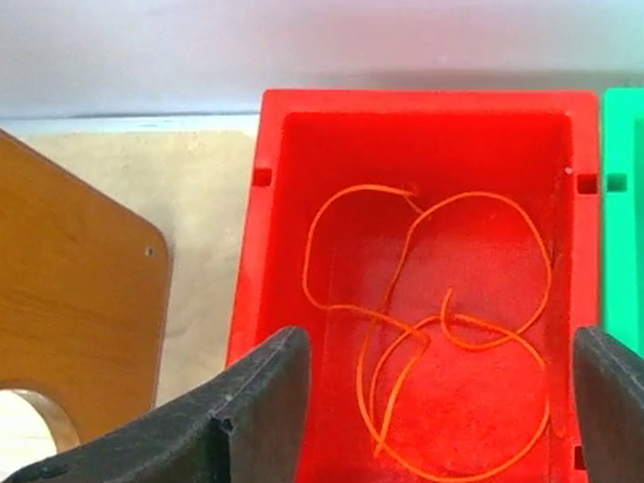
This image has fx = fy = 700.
> farther from camera: point [154, 186] or point [241, 389]?
Point [154, 186] is deeper.
> How far away from the viewer does point [127, 73] sit? Give it in centimetres.
Estimated at 32.1 cm.
> From the camera's point of view, how much farther is point [187, 320] than point [532, 377]? Give it in centimetres.
My estimate is 4.8 cm.
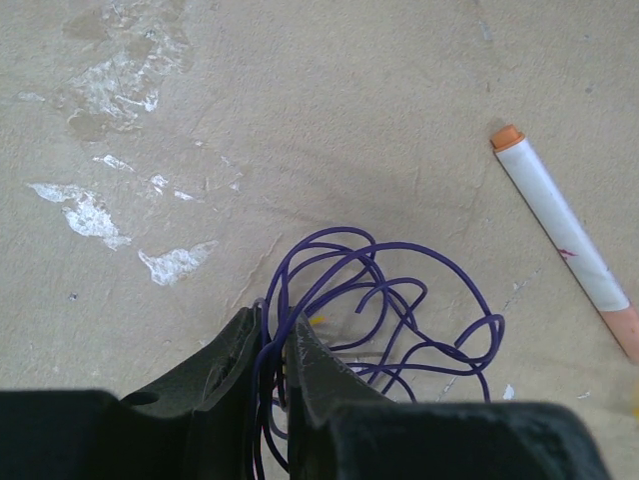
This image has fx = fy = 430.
> farther from camera: point [587, 135] or point [125, 156]?
Point [587, 135] is deeper.
> How far away from the viewer does point [191, 151] sit? Give it in centimetres.
Estimated at 16.7 cm.
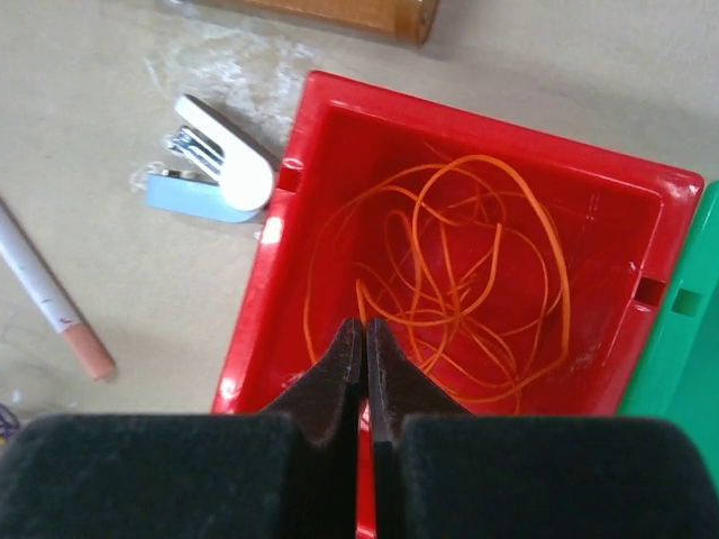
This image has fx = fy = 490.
> farther from camera: point [692, 357] or point [351, 422]?
Point [692, 357] is deeper.
> How far away from the viewer does point [456, 259] sit? Give it in centimetres.
Estimated at 21.8 cm.
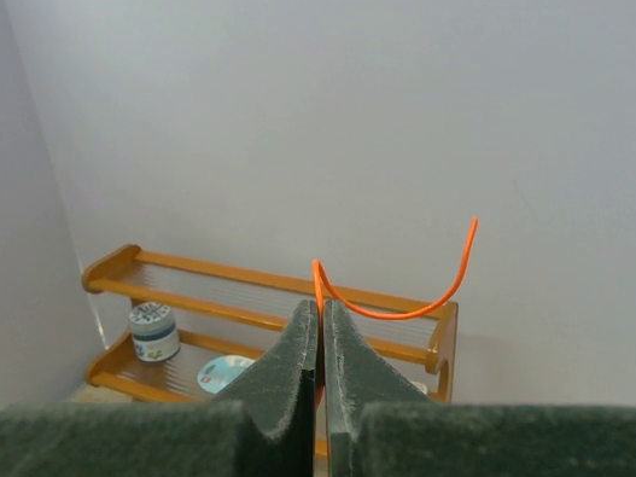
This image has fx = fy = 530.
> farther from camera: point [208, 234] or point [54, 356]?
Point [54, 356] is deeper.
> How far away from the viewer does point [152, 216] sit? Give it in centimetres.
Estimated at 84.3 cm.
